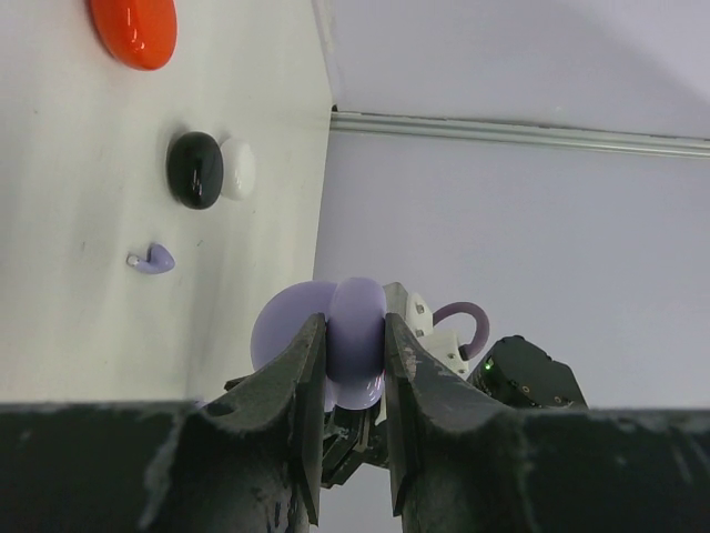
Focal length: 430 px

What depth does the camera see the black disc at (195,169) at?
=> 26.1 cm
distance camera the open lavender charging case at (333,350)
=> 13.7 cm
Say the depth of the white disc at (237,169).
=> 33.0 cm
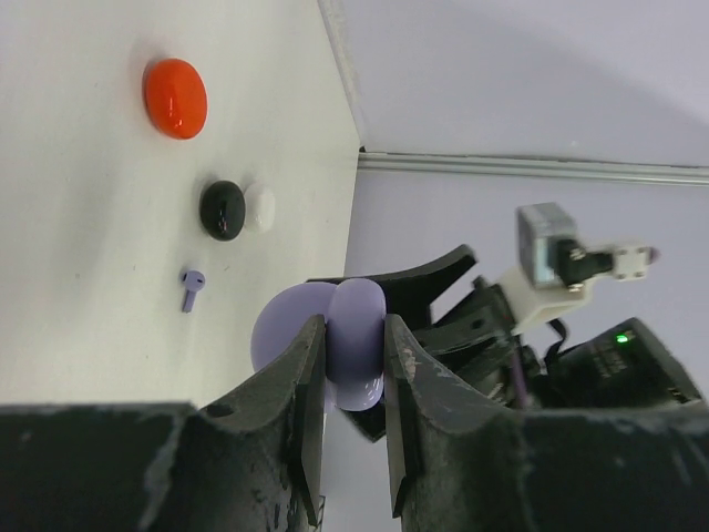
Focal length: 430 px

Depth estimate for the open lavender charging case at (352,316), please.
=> 14.2 cm
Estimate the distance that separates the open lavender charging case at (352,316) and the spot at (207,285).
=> 24.7 cm
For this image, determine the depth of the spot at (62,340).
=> 21.7 cm
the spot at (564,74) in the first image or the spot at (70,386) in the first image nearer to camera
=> the spot at (70,386) in the first image
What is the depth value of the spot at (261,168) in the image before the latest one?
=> 44.4 cm
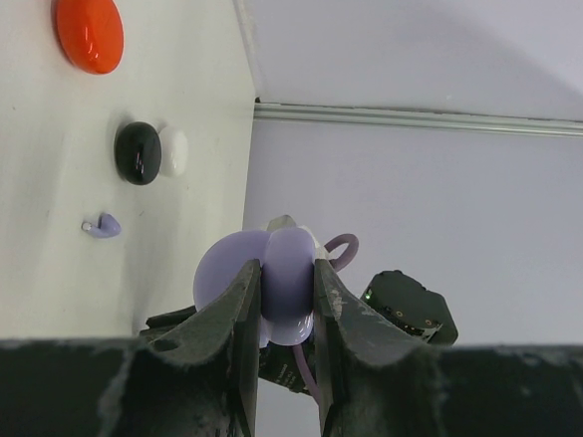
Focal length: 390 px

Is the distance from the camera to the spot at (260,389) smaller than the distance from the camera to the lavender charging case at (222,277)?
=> nope
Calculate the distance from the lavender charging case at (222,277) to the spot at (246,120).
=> 70.2 cm
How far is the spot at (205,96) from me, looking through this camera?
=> 50.7 cm
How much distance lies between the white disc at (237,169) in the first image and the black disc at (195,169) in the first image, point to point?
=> 7.1 cm
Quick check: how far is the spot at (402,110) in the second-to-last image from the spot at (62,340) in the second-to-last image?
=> 72.8 cm
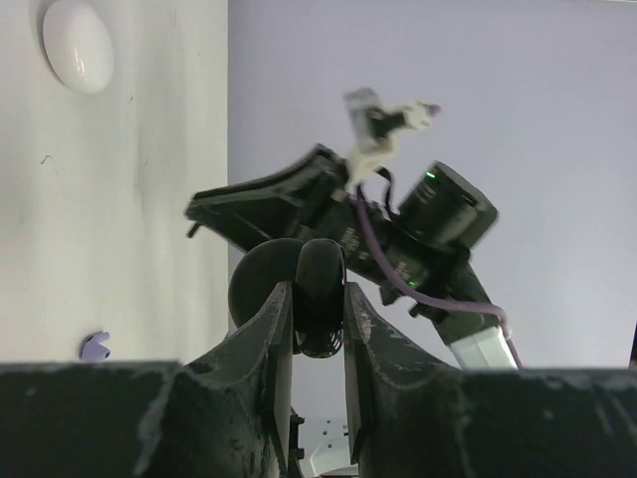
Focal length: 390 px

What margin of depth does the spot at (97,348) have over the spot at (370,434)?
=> 17.2 cm
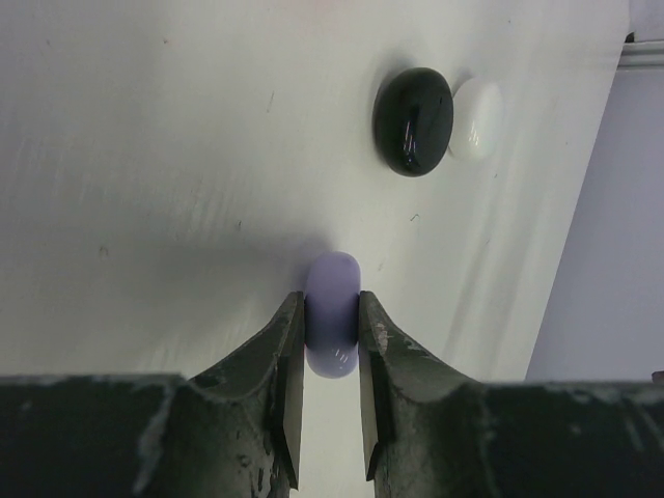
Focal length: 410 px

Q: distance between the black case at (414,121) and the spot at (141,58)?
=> 11.0 cm
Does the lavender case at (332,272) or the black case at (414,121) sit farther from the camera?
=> the black case
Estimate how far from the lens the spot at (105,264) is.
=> 10.7 cm
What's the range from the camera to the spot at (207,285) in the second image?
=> 35.5 cm
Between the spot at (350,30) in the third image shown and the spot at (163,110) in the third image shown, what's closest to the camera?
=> the spot at (163,110) in the third image shown
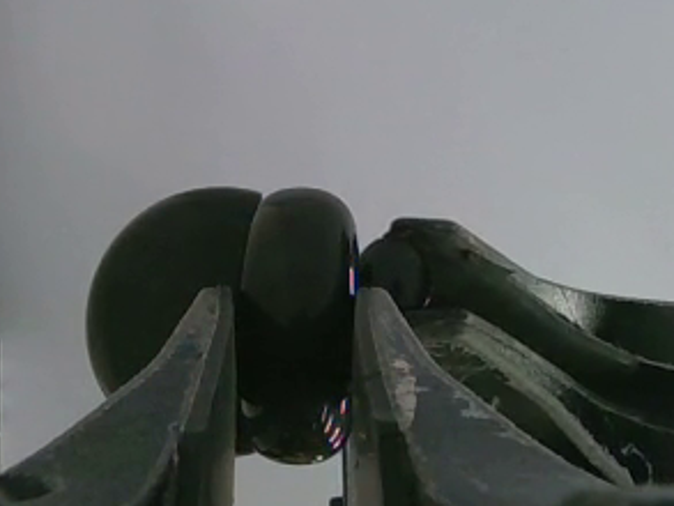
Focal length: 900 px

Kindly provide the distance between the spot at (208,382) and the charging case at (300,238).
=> 4.7 cm
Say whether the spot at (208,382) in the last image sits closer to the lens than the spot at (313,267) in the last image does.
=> yep
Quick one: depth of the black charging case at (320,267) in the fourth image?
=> 14.5 cm
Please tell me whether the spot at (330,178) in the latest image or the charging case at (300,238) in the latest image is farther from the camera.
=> the spot at (330,178) in the latest image
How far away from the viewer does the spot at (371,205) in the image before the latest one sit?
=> 19.6 cm
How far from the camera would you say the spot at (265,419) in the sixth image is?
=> 14.9 cm
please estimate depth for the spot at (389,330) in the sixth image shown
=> 12.5 cm
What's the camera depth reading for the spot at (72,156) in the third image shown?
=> 23.4 cm
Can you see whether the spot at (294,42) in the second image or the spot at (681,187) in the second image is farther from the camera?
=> the spot at (681,187) in the second image
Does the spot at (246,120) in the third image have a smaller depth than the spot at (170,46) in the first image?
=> nope
